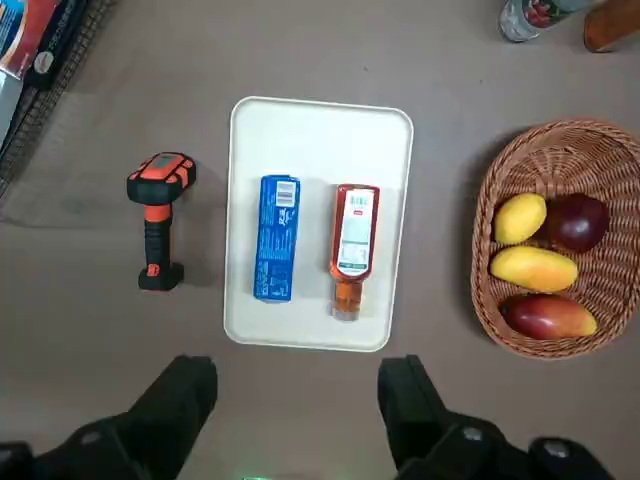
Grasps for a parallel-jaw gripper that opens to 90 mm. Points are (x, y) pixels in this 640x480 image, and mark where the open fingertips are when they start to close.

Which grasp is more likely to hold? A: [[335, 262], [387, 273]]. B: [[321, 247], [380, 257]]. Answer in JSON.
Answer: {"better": "B", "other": "finger_hits_object"}

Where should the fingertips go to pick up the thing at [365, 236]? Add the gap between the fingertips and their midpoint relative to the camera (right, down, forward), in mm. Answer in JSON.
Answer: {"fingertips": [[324, 250], [377, 255]], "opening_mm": 79, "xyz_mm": [41, 13, 568]}

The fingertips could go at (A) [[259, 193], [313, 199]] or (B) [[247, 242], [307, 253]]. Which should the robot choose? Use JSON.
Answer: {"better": "B", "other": "off_balance"}

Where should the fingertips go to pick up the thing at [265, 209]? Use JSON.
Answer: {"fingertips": [[253, 235], [304, 240]]}

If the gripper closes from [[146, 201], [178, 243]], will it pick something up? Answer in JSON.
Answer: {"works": false, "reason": "finger_hits_object"}

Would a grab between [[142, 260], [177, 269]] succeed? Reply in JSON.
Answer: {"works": false, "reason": "off_balance"}

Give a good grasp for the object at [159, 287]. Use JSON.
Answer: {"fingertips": [[143, 216], [180, 223]]}

